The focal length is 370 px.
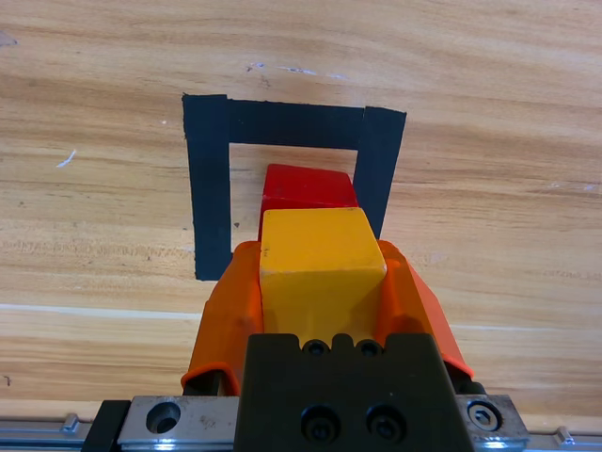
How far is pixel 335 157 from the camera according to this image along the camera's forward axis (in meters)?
0.181

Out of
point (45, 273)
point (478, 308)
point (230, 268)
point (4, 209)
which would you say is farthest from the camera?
point (478, 308)

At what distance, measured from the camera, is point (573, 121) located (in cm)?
17.4

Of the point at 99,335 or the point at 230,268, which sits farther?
the point at 99,335

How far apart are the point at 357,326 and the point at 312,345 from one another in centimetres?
4.5

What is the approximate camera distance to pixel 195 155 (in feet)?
0.587

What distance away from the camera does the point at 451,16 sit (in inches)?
5.95

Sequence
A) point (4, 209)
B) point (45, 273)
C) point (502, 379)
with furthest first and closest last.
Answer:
point (502, 379) → point (45, 273) → point (4, 209)

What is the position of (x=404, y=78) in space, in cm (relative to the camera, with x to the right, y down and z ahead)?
(4.6, -6.9, 16.3)

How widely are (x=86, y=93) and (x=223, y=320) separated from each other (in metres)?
0.130

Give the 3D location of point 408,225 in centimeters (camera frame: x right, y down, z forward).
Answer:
(5.9, -0.5, 20.1)

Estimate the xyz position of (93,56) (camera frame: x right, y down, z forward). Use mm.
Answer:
(-89, -76, 156)

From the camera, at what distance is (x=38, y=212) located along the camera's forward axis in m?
0.192

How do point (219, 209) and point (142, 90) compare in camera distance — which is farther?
point (219, 209)

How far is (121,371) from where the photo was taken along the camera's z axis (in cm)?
25.4

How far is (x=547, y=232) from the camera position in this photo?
205mm

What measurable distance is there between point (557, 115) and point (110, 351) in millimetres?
292

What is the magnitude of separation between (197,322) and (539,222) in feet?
0.687

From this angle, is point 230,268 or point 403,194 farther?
point 403,194

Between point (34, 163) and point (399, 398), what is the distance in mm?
197

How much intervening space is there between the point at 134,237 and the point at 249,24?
123mm

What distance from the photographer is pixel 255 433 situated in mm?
63

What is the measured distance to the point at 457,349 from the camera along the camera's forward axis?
0.313 feet
